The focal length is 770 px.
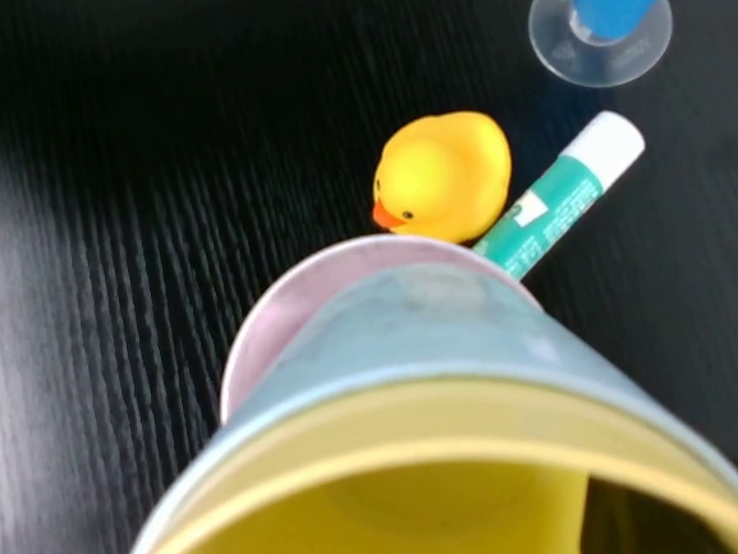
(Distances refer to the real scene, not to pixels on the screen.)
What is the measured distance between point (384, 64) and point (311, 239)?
0.07 meters

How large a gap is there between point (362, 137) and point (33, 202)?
5.15 inches

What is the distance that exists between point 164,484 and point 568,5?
23.2 centimetres

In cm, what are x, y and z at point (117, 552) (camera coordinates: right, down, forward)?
(-8.9, 9.8, 27.2)

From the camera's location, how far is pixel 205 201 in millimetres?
295

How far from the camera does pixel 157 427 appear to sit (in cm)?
28.0

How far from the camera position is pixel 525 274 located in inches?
11.05

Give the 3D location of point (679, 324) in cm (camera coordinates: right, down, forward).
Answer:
(10.8, 1.7, 27.5)

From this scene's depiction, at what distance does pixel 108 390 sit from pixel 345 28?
0.17 meters

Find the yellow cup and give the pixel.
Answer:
(457, 512)

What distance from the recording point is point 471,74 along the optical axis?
0.30 meters

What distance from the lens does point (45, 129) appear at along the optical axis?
0.31 m

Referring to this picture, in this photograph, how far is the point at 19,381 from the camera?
287mm

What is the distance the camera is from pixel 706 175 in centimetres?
28.6

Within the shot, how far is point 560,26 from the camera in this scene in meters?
0.30

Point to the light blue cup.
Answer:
[457, 319]
